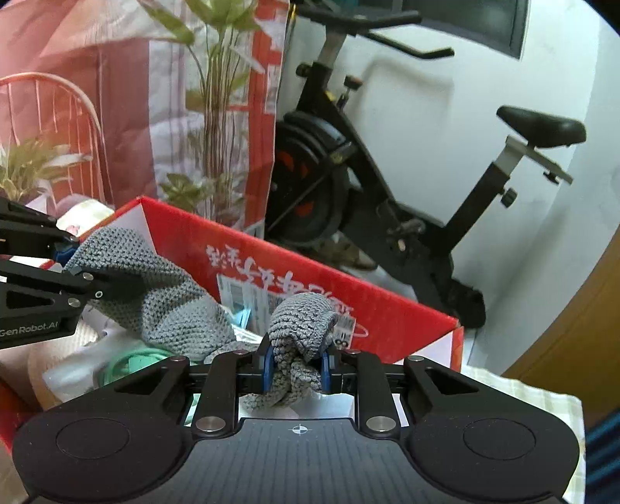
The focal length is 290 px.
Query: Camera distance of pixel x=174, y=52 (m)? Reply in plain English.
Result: 0.43 m or so.
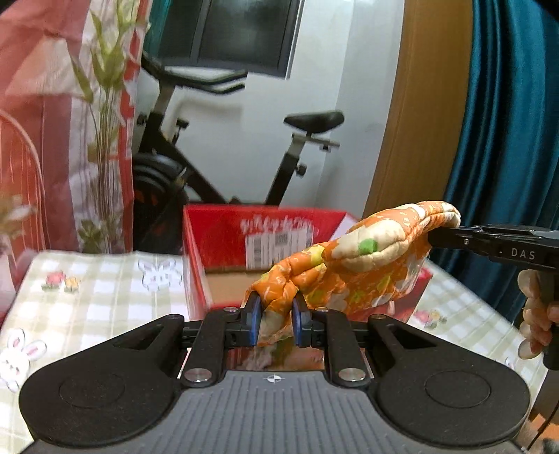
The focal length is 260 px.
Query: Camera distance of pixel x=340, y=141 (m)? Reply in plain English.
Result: 1.18 m or so.
